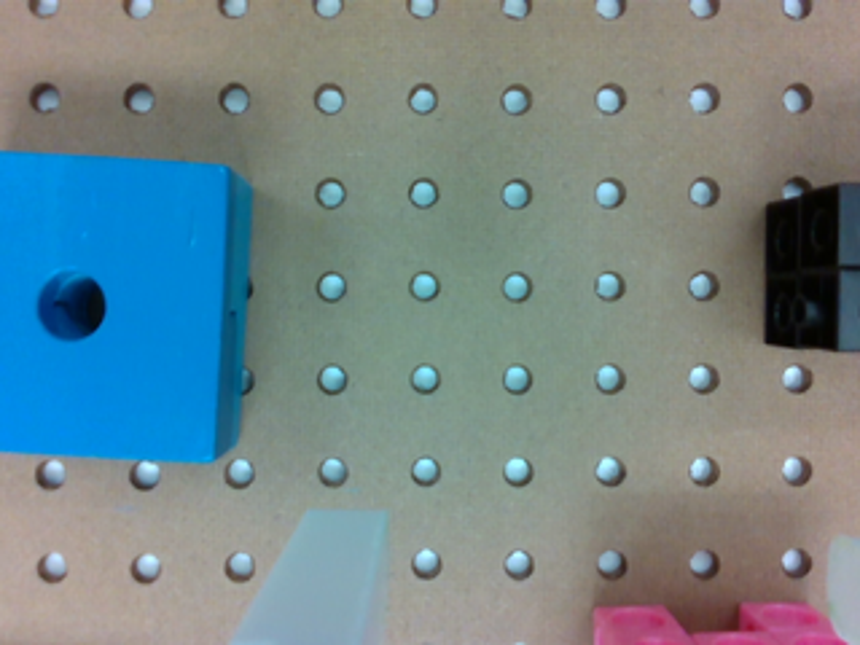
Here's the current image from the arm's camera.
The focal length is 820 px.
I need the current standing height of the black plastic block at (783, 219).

17 mm.

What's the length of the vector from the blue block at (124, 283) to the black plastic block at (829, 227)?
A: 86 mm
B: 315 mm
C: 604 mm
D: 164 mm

D: 164 mm

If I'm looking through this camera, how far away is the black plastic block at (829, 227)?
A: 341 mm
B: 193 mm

B: 193 mm

